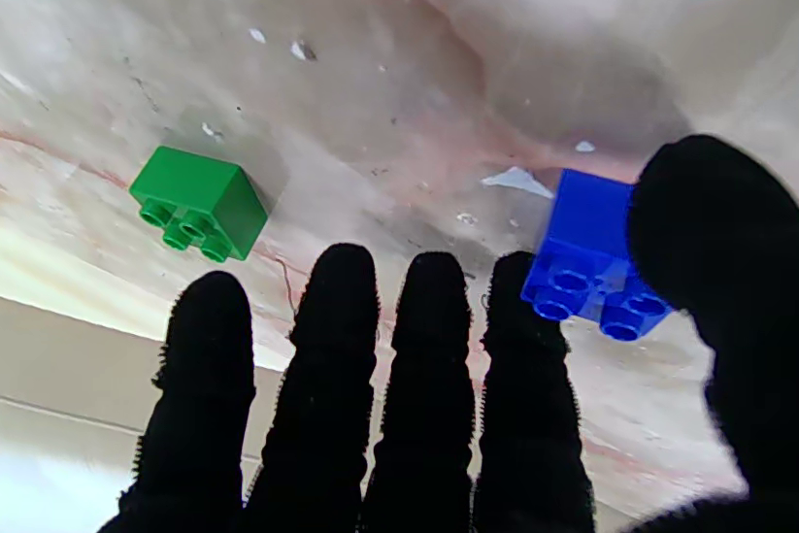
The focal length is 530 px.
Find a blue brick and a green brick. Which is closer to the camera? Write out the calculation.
Blue brick: pixel (584, 283), depth ≈ 11.6 cm
Green brick: pixel (192, 191), depth ≈ 16.8 cm
Compare the depths: 11.6 < 16.8
Answer: blue brick
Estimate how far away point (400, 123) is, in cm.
12.6
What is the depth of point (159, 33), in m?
0.128
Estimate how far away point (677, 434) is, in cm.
24.9
